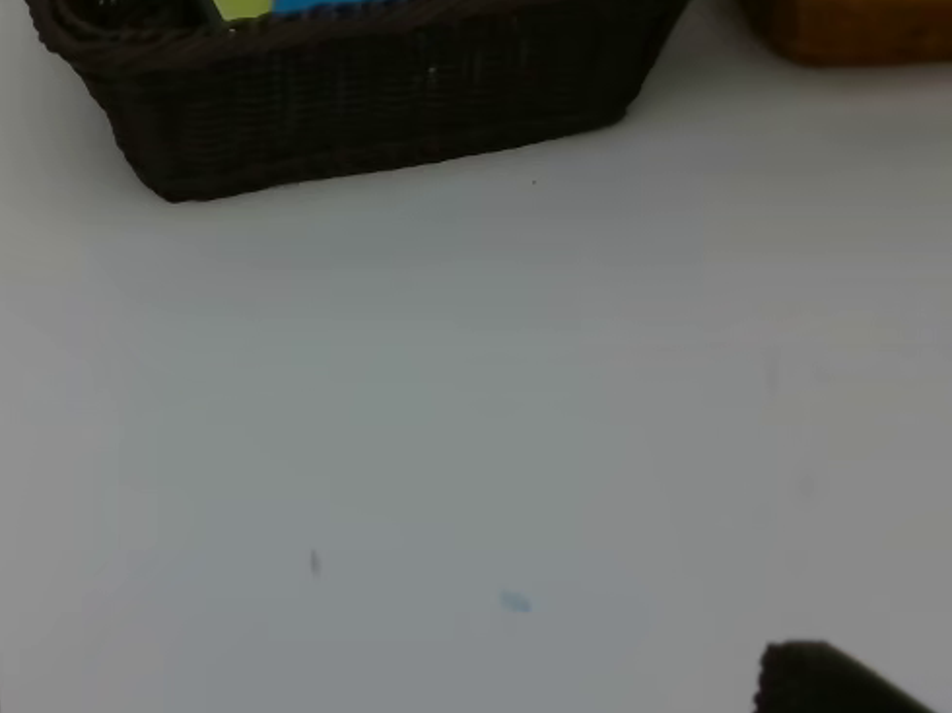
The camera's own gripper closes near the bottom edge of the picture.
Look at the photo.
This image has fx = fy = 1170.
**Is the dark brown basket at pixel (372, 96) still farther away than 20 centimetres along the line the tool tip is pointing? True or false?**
true

